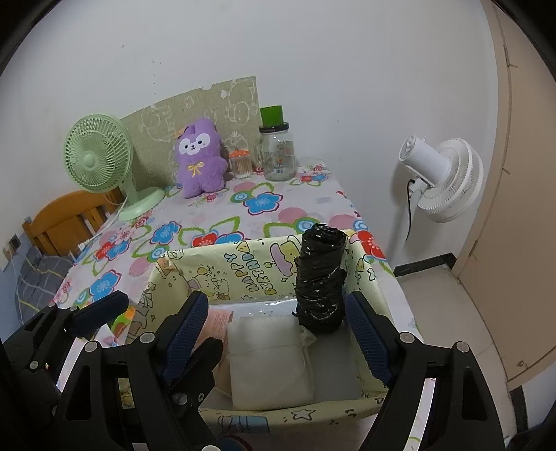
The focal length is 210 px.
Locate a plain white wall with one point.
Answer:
(312,52)

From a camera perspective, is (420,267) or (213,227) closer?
(213,227)

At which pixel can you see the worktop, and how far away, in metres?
(222,215), 0.431 metres

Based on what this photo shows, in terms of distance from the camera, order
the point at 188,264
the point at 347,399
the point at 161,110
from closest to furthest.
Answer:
the point at 347,399 → the point at 188,264 → the point at 161,110

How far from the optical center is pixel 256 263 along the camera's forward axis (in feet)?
0.670

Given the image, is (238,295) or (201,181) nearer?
(238,295)

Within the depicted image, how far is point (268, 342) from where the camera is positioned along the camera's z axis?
6.58 inches

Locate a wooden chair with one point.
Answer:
[65,219]

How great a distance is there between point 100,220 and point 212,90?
663 millimetres

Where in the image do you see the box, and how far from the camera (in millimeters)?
(250, 267), 206 millimeters

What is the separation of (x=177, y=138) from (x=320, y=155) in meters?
0.451

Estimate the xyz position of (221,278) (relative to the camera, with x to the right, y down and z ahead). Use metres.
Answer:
(-0.056, 0.042, 0.213)

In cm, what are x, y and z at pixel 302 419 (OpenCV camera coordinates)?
(1.3, 9.2, 7.9)

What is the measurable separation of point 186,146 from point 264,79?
0.938 feet

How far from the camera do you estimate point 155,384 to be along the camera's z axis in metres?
0.048

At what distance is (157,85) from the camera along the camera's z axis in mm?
440

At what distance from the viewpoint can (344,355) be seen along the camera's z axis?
0.181 m

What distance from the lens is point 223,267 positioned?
0.672ft

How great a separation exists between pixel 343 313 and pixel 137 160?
73.6 cm

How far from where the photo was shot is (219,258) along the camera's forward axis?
19.8 centimetres

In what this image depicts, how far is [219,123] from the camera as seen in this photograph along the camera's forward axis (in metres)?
0.547
